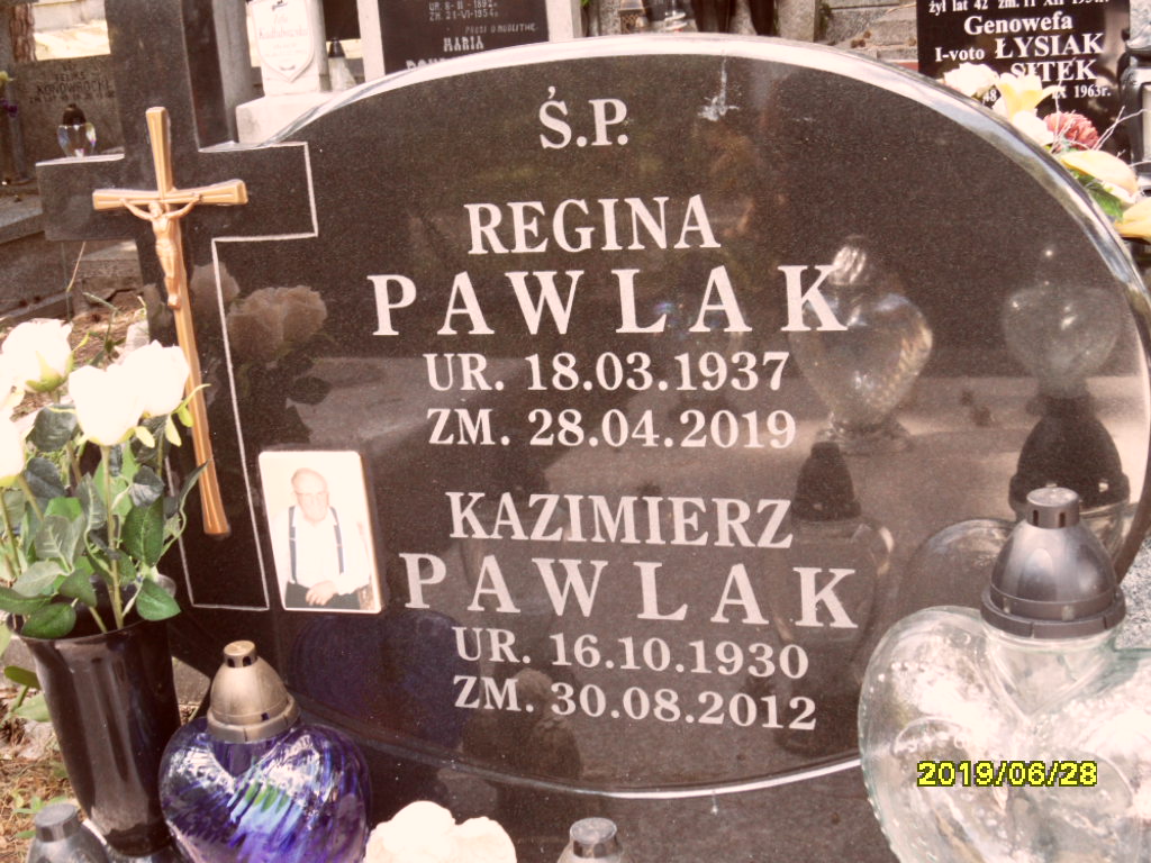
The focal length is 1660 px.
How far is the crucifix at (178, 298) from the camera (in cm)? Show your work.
Edges: (105, 188), (224, 537)
Physical size ~ 31.7 cm
Apparent size = sqrt((224 - 105)**2 + (537 - 188)**2) = 369 px
Depth = focal length * physical size / apparent size = 1660 * 31.7 / 369 = 142.6 cm
